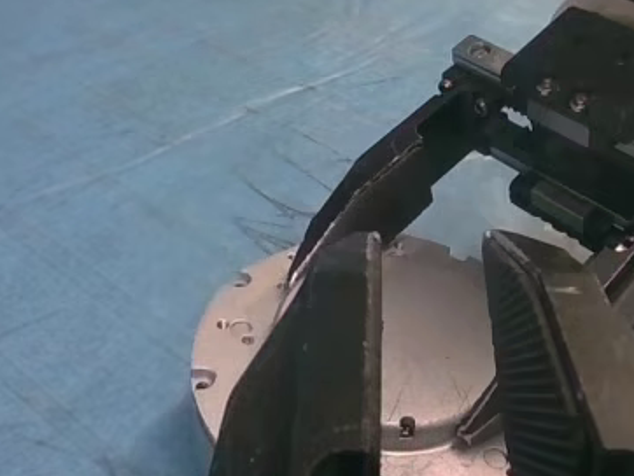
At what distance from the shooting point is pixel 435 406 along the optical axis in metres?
0.153

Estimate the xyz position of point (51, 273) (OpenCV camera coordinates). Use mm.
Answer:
(-87, 12, 233)

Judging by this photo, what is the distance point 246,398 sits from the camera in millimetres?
72

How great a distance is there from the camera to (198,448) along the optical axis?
0.189 m

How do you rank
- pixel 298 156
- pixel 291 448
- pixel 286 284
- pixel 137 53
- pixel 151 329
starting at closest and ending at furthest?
1. pixel 291 448
2. pixel 286 284
3. pixel 151 329
4. pixel 298 156
5. pixel 137 53

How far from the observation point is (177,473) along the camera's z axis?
0.184 m

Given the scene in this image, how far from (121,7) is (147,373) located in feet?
0.852

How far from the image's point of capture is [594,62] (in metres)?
0.162

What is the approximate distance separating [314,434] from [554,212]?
0.139 m

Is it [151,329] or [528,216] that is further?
[528,216]

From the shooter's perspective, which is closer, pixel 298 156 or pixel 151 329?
pixel 151 329

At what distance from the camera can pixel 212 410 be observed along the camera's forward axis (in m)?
0.155

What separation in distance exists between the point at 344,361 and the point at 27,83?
0.301 meters

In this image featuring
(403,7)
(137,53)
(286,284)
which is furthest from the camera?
(403,7)

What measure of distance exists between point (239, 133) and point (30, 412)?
0.503 ft

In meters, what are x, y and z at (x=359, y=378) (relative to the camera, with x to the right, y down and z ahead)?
(0.004, 0.014, 0.068)

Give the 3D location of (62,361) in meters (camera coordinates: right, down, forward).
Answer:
(-0.074, 0.036, 0.206)

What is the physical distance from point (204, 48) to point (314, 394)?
0.324m

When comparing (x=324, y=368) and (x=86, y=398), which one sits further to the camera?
(x=86, y=398)

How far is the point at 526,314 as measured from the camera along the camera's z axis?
7.9 centimetres

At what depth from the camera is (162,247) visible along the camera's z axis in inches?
9.73

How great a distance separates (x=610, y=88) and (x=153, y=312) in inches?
5.92

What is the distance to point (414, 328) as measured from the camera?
6.65 inches
